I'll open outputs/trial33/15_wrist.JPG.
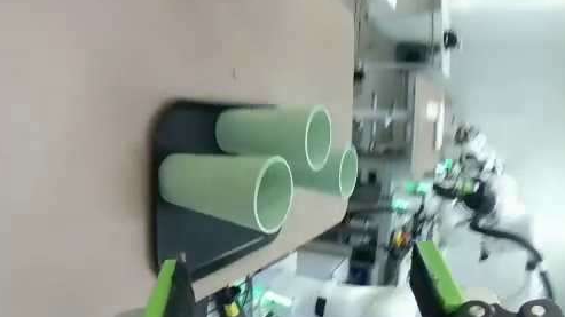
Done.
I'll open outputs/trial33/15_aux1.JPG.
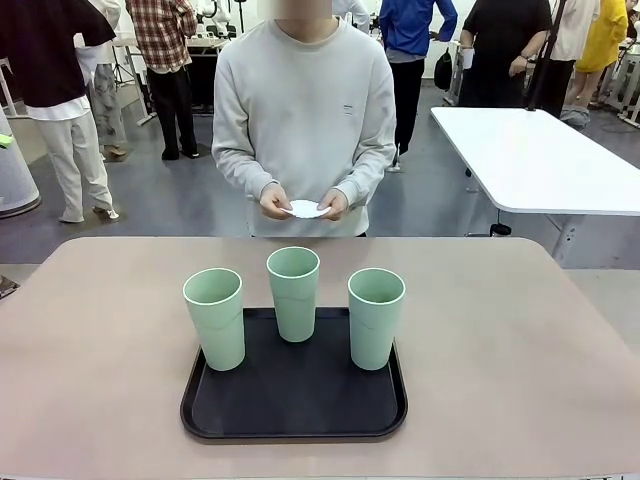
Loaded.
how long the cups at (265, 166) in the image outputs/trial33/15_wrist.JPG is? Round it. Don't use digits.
seventeen centimetres
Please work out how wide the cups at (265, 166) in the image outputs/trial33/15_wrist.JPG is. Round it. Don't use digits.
eight centimetres
